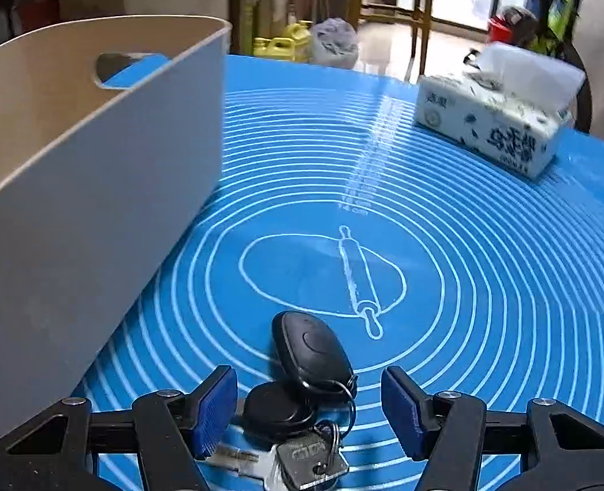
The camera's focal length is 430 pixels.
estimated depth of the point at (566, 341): 212mm
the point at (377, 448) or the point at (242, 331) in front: The point at (377, 448)
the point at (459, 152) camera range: 363mm
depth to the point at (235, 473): 158mm
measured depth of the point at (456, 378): 198mm
